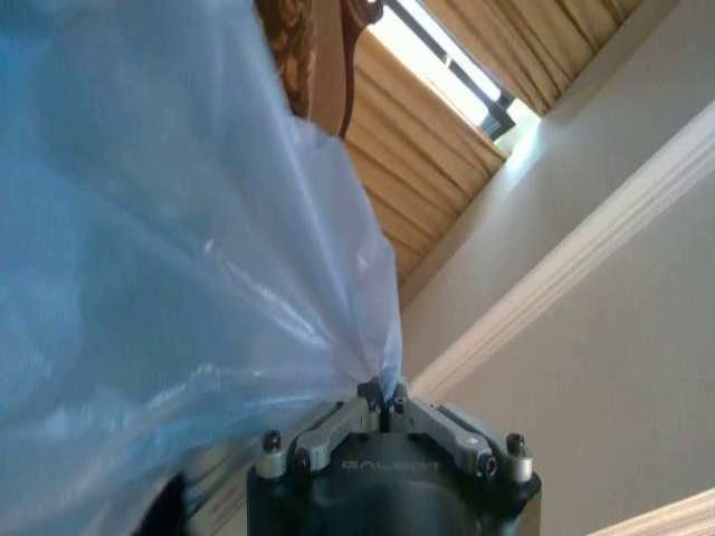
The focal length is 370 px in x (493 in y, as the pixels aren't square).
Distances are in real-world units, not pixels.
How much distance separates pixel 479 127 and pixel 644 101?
973 mm

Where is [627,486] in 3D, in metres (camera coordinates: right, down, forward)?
(1.191, 0.718, 1.618)

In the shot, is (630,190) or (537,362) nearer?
(630,190)

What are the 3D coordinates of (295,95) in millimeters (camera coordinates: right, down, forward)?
(-262, -525, 1426)

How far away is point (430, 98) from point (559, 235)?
3.351 ft

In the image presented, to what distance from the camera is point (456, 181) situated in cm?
276.2

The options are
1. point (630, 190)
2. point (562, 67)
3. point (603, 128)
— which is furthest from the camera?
point (562, 67)

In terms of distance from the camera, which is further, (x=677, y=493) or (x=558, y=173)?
(x=558, y=173)

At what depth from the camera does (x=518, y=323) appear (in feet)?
7.630

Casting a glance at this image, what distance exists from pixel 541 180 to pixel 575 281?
1.772 ft

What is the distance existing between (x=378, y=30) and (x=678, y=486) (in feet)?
7.346

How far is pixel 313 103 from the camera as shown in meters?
1.712

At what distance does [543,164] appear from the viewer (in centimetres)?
234.0

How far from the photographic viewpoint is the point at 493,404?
232.6cm

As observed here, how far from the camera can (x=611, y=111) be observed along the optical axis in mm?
2041

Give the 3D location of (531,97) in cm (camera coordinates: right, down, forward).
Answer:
(111.2, -86.6, 237.5)

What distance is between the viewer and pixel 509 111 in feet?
8.572

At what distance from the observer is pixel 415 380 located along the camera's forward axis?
2.614 metres

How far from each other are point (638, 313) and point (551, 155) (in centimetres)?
89.8

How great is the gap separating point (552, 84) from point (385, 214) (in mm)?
1309

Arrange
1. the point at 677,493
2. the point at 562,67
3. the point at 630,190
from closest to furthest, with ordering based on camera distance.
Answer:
1. the point at 677,493
2. the point at 630,190
3. the point at 562,67

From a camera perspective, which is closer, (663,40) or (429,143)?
(663,40)

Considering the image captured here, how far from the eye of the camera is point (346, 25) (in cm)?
159.5
